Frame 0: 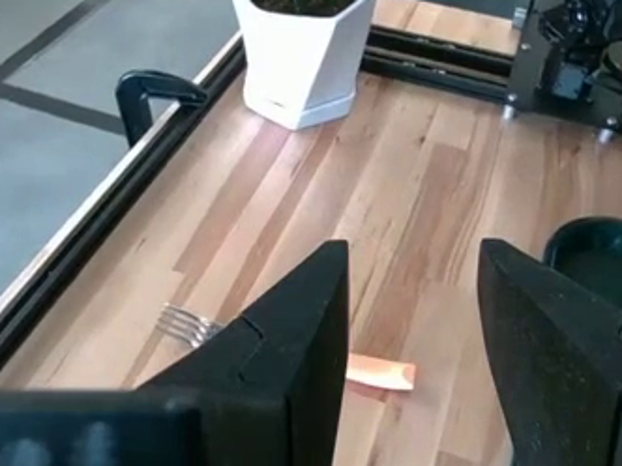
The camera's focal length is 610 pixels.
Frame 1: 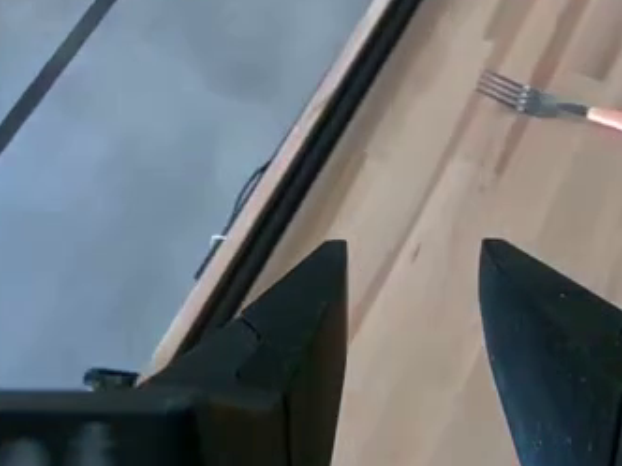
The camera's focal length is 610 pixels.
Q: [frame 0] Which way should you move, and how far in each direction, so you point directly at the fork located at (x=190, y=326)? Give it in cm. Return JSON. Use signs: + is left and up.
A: {"left_cm": 15.1, "up_cm": -23.0}
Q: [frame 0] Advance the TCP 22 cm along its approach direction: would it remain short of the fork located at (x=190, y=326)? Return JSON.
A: {"answer": true}
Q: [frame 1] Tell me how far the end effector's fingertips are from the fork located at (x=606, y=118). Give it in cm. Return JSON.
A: {"answer_cm": 42.8}
